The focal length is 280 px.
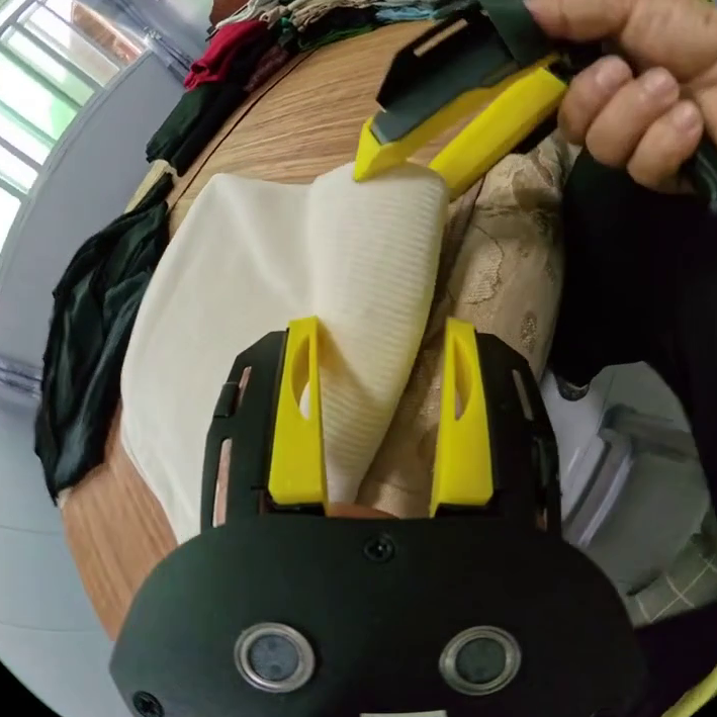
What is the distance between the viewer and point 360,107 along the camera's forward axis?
33.9cm

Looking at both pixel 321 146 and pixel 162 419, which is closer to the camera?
pixel 162 419

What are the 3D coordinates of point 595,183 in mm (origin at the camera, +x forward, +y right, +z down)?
(166, 210, -150)

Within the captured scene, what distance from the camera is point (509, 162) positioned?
19.5 centimetres

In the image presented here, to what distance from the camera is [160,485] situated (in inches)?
8.24

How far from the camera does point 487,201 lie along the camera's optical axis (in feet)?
0.664

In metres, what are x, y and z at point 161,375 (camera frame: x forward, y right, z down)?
(0.230, -0.182, 0.020)

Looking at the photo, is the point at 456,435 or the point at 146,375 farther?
the point at 146,375

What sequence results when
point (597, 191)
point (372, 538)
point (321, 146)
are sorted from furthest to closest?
point (321, 146) → point (597, 191) → point (372, 538)

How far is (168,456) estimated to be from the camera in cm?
21.2

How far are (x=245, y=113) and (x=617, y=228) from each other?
93.2cm

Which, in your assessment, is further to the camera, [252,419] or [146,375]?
[146,375]

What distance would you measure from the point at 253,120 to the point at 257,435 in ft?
2.677

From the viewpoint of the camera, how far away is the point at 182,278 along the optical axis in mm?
242

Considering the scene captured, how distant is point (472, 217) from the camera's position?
7.94 inches

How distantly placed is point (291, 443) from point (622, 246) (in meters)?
0.278

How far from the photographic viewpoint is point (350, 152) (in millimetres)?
312

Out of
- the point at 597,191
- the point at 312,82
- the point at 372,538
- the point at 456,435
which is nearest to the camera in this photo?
the point at 372,538

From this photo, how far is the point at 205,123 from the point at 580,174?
1.013 metres

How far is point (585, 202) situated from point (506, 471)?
10.48 inches

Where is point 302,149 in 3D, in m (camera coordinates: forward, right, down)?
(0.375, -0.095, -0.330)

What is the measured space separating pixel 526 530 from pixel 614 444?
0.733 meters

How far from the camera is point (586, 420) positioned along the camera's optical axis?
0.568 meters
